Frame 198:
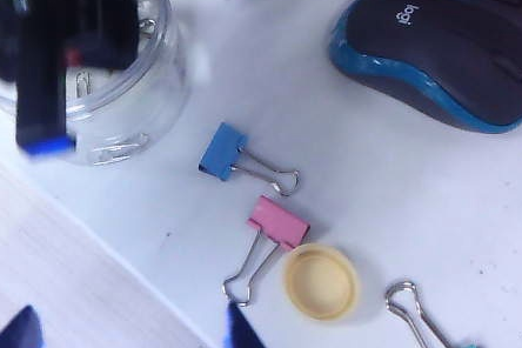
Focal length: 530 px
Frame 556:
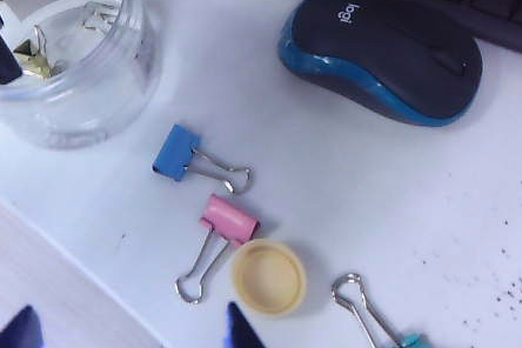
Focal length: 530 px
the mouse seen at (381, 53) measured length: 0.094 m
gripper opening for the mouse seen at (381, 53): 0.054 m
